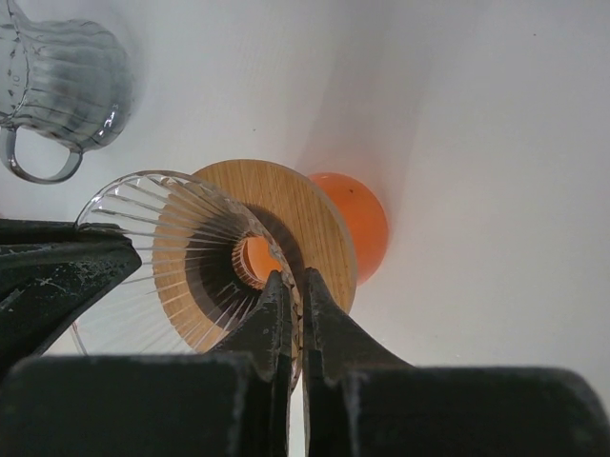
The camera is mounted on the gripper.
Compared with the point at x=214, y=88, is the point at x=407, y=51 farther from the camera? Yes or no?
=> No.
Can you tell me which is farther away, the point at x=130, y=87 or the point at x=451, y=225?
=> point at x=130, y=87
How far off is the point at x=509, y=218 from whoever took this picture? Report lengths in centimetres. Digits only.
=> 25.4
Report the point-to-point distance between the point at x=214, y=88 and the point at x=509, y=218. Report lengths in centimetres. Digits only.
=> 22.2
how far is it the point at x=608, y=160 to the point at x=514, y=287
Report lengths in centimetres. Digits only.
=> 9.0
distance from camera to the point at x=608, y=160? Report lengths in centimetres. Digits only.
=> 23.1
